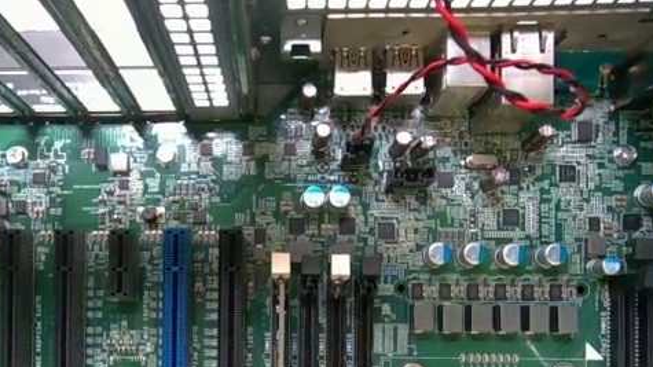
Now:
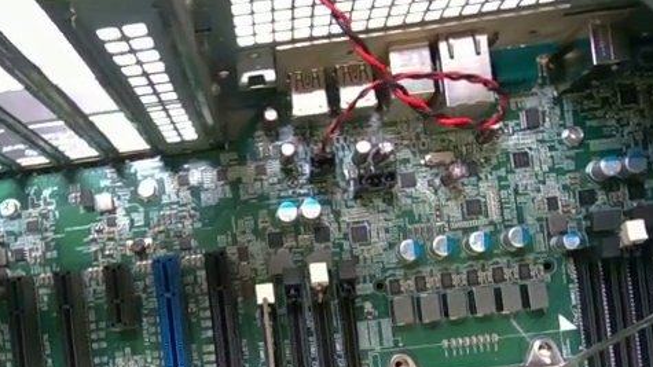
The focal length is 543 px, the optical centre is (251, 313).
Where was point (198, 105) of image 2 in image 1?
[236, 67]
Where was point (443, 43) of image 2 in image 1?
[506, 35]
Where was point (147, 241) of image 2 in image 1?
[160, 210]
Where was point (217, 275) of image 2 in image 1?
[231, 255]
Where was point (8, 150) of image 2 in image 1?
[24, 94]
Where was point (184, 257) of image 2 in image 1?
[197, 232]
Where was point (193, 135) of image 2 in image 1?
[224, 101]
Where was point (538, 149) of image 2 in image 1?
[586, 164]
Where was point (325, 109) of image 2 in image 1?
[368, 92]
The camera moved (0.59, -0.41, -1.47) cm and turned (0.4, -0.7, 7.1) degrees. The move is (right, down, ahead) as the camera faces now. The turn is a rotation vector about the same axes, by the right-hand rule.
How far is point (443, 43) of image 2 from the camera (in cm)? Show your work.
Same point in image 1: (506, 35)
Lens distortion: small
Without the rotation = (506, 35) rotated by (-0.4, 0.7, -7.1) degrees = (477, 8)
Shift in y = 8 - 43 = -35 px
Pixels from centre = 8 - 313 = -305 px
Depth = (focal length · move down - pixels from centre · move ahead) / shift = (543 · (-0.41) - (-305) · (-1.47)) / (-35) = (-222.63 - 448.35) / (-35) = -670.98 / (-35) = 19.2 cm
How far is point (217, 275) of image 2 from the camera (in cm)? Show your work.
Same point in image 1: (231, 255)
Lens distortion: small
Without the rotation = (231, 255) rotated by (-0.4, 0.7, -7.1) degrees = (231, 261)
Shift in x = 231 - 217 = 14 px
Pixels from centre = 231 - 251 = -20 px
Depth = (focal length · move right - pixels from centre · move ahead) / shift = (543 · 0.59 - (-20) · (-1.47)) / 14 = (320.37 - 29.4) / 14 = 290.97 / 14 = 20.8 cm
